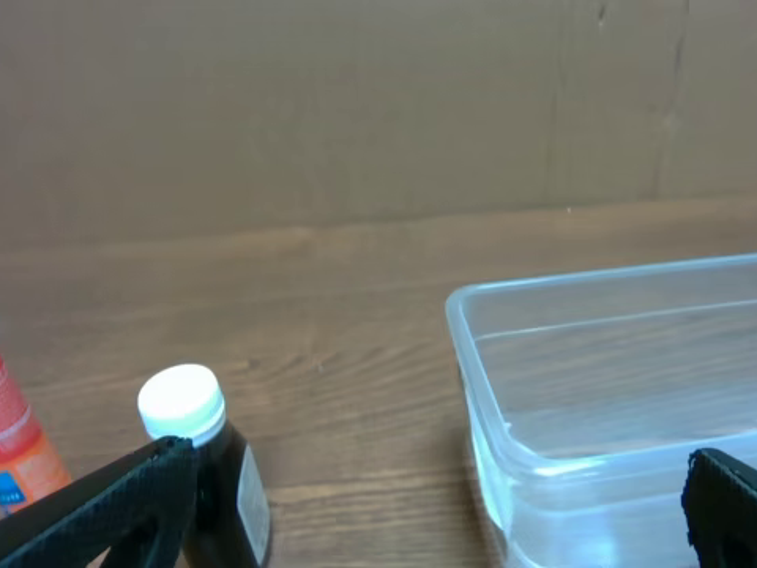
Question: Measured only along the gripper's pointing direction, how far away from the fingertips is the white cap at (182, 407)? Roughly is fine.
Answer: Around 84 mm.

Question: Work out how far left or right the white cap at (182, 407) is from the claw. Roughly is fine.
Answer: 98 mm left.

